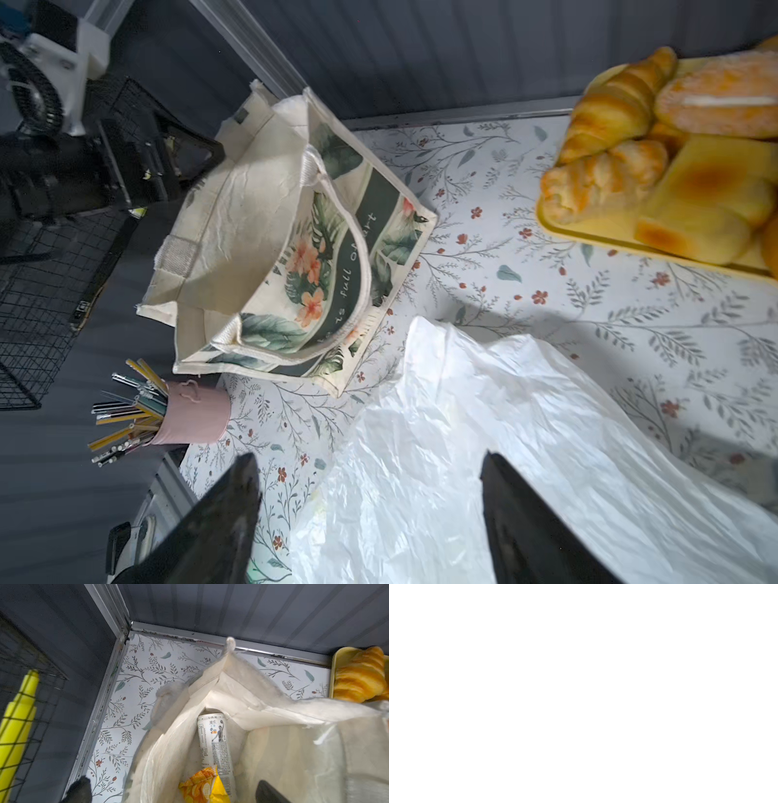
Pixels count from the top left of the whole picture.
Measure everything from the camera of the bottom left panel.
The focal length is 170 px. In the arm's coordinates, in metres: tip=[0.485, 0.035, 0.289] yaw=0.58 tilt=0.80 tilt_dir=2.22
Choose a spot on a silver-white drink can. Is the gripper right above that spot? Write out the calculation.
Silver-white drink can: at (215, 746)
Going straight down, the gripper lands at: (180, 767)
Error right in the image ≈ 0.065 m
Error up in the image ≈ 0.032 m
Image right, in the arm's axes = (cos(yaw), sin(yaw)) = (cos(0.58), sin(0.58)) = (0.836, 0.548)
Image up, in the arm's axes = (-sin(yaw), cos(yaw)) = (-0.548, 0.836)
Move = error right × image right + error up × image up = 0.065 × (0.836, 0.548) + 0.032 × (-0.548, 0.836) = (0.037, 0.062) m
New position = tip + move = (0.485, 0.035) + (0.037, 0.062) = (0.522, 0.097) m
Length of the move = √(0.037² + 0.062²) = 0.072 m
Lined up (within 0.02 m)? 0.072 ≥ 0.02, so no
